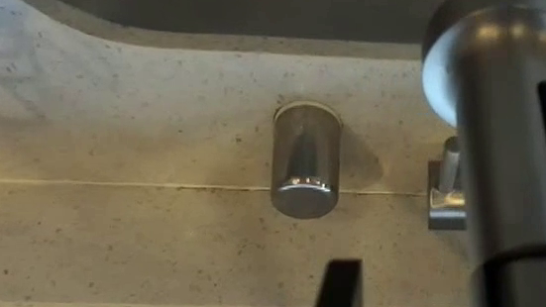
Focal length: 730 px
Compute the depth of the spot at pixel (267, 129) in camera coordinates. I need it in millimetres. 506 mm
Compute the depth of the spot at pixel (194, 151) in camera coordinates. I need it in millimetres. 530 mm
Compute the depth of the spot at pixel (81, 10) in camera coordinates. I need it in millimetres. 475 mm
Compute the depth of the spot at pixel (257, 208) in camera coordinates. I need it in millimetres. 539 mm
